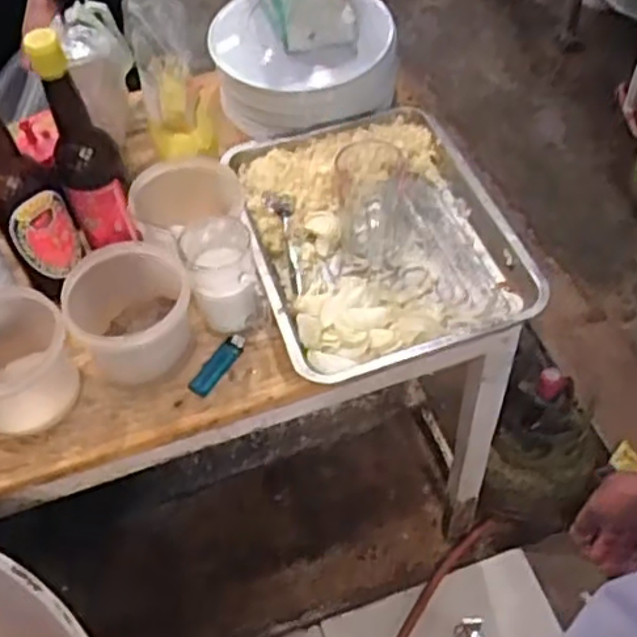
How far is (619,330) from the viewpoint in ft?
5.731

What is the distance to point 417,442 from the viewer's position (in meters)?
1.555

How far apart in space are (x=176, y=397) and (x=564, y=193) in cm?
141.7

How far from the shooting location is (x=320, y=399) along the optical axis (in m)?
0.851

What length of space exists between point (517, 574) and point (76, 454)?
881 mm

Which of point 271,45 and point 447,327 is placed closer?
point 447,327

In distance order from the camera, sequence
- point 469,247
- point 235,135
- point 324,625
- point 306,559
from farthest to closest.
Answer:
point 306,559 > point 324,625 > point 235,135 > point 469,247

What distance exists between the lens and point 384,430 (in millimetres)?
1559

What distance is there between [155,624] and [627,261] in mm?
1295

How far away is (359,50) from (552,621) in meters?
0.991

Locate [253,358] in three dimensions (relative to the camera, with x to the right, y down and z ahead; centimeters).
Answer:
(-6.9, 4.3, 84.4)

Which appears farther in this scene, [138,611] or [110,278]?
[138,611]

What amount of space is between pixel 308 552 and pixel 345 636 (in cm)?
18.7

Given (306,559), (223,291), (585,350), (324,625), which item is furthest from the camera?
(585,350)

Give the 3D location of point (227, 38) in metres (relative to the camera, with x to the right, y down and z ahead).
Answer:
(-0.121, -0.371, 1.062)

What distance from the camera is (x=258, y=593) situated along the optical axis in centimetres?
142.6

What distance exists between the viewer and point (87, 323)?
2.837 feet

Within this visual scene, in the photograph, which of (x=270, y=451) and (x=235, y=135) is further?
(x=270, y=451)

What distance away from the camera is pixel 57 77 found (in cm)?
77.4

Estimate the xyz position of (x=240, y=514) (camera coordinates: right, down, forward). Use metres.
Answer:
(-0.147, 0.370, 1.498)

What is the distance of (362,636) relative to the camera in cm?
133.2

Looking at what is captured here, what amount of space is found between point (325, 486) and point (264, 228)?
73.5 centimetres

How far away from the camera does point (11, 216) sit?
2.675 ft
